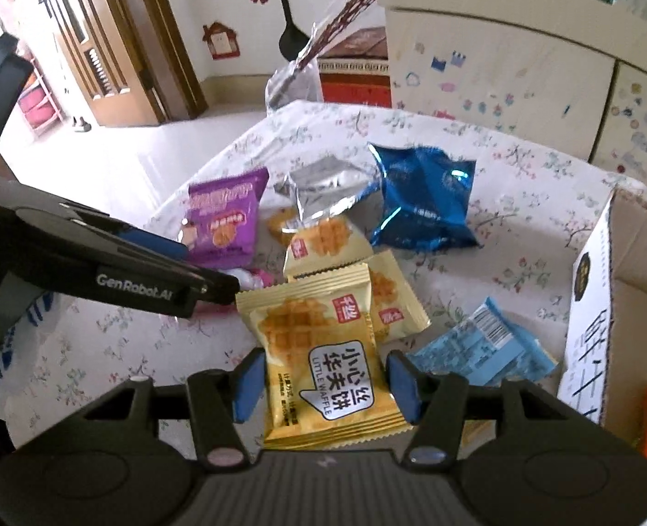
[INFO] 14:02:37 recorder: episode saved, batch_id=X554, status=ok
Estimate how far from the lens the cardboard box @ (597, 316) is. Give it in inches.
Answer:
I'd say 5.9 inches.
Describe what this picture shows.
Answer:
A black gripper with its jaws around a yellow waffle packet is over a floral-covered table with purple, silver, blue and yellow snack packets, with an open box on the right and another robotic arm on the left.
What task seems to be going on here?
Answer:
A gripper seems to be picking up wrapped snacks from a table, perhaps to put them in the box beside them.
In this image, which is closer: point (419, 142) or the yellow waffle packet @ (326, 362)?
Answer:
The yellow waffle packet @ (326, 362) is in front.
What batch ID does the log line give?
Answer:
X554
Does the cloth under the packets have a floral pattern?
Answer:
Yes, the cloth has a pattern of small flowers and leaves.
